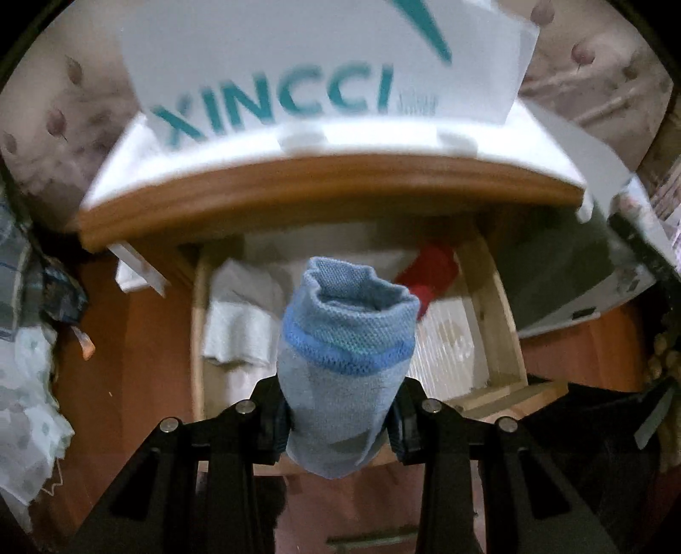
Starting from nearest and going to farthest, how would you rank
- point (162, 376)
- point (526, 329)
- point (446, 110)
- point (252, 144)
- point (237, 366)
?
point (252, 144), point (446, 110), point (237, 366), point (526, 329), point (162, 376)

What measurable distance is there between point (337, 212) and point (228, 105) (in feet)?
0.409

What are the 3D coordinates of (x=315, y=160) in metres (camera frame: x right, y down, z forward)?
(-0.014, -0.075, 0.139)

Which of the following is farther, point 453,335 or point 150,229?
point 453,335

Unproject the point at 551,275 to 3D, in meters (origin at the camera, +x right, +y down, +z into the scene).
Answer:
(0.335, -0.023, 0.314)

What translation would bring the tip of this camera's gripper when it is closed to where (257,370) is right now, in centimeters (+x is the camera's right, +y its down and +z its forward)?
(-10.0, 6.4, 16.9)

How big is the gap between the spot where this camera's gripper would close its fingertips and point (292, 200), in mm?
95

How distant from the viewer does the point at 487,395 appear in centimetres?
22.9

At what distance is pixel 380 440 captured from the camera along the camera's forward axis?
0.090 metres

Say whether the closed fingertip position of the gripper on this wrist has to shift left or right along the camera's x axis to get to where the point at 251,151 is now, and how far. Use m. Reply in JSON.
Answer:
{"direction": "left", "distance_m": 0.052}

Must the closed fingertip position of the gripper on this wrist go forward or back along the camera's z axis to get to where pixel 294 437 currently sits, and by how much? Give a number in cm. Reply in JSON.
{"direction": "back", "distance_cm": 4.1}

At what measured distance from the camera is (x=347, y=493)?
0.446 metres

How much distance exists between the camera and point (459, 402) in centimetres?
25.0

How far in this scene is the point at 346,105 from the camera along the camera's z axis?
0.151 m

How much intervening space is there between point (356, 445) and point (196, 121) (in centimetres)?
20.6

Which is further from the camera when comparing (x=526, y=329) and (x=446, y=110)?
(x=526, y=329)

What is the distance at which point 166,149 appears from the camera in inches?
5.54

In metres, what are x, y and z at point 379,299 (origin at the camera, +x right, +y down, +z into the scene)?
(0.013, 0.003, 0.084)

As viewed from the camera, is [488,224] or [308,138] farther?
[488,224]

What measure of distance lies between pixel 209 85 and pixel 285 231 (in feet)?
0.885

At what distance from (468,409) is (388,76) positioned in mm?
296

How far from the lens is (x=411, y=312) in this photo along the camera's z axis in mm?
72

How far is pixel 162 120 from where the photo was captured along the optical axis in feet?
0.394

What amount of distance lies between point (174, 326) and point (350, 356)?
0.671m

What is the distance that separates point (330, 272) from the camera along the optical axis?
0.083 m

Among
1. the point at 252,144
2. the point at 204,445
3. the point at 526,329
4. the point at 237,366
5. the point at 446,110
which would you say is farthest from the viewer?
the point at 526,329

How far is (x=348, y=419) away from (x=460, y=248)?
0.350 meters
